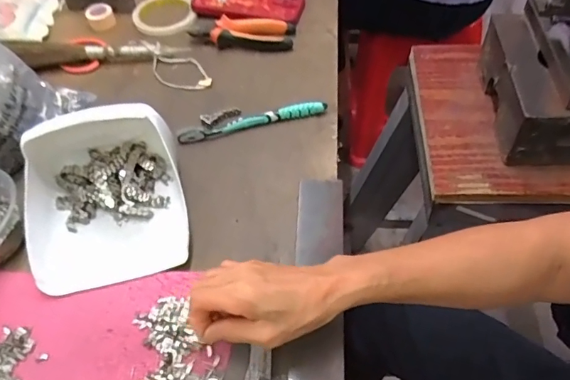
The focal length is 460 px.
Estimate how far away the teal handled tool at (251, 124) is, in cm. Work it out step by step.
Edges: (176, 137), (326, 103)
True size across the view ≈ 19.2 cm
Size in pixels = sqrt((326 - 176)^2 + (137 - 103)^2) = 154 px
Distance = focal length * true size / size in pixels = 460 * 19.2 / 154 = 57.4 cm
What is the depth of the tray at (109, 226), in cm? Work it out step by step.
Edges: (102, 105), (102, 288)
True size across the view ≈ 18.6 cm
Size in pixels = 288 - 105 = 183 px
Distance = focal length * true size / size in pixels = 460 * 18.6 / 183 = 46.8 cm
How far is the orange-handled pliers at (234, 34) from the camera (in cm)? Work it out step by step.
Edges: (190, 31), (294, 36)
True size across the view ≈ 15.3 cm
Size in pixels = sqrt((294 - 190)^2 + (36 - 31)^2) = 104 px
Distance = focal length * true size / size in pixels = 460 * 15.3 / 104 = 67.7 cm
